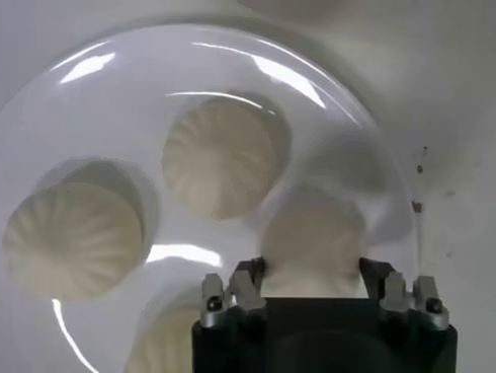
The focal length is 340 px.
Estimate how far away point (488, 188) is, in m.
0.267
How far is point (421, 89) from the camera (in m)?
0.264
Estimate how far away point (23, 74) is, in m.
0.245
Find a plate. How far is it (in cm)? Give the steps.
Location: (81, 127)
Edge pixels: (116, 36), (197, 291)
Span in the image = √((197 − 116)² + (291 − 36)²) = 268 px
Real span ≈ 18.5 cm
Distance from the camera = focal length × real span ÷ span in the image = 340 × 18.5 ÷ 268 = 23.5 cm
